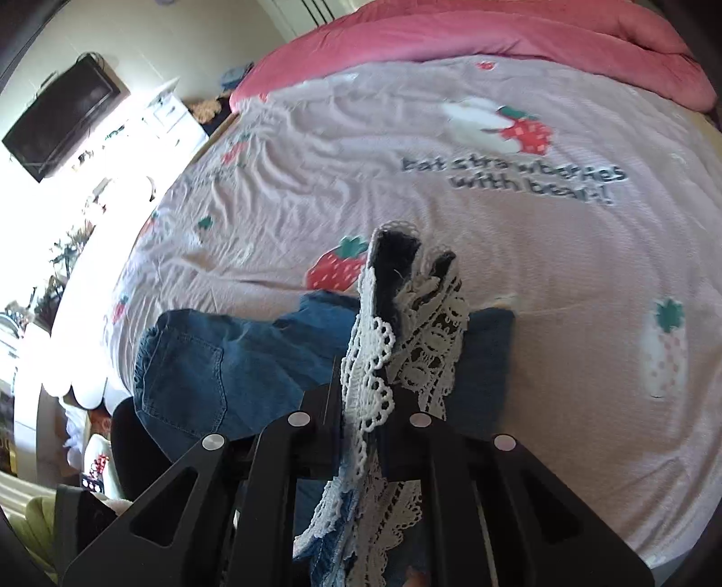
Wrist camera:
What's the distance to the spot at pixel (399, 108) from the camera position? Answer in a sentence. -> The distance from the camera to the spot at pixel (399, 108) is 35.1 centimeters.
Checking: how far is the spot at pixel (428, 521) from my camera right now? Answer in a sentence. -> In this image, the depth of the spot at pixel (428, 521) is roughly 4.5 centimeters.
Range to the spot at pixel (126, 363)? Answer in a sentence. -> From the viewpoint of this photo, the spot at pixel (126, 363) is 36.0 centimeters away.
From the viewpoint of this shot, is the spot at pixel (560, 179) under 50 centimeters away? Reply YES or NO. -> YES
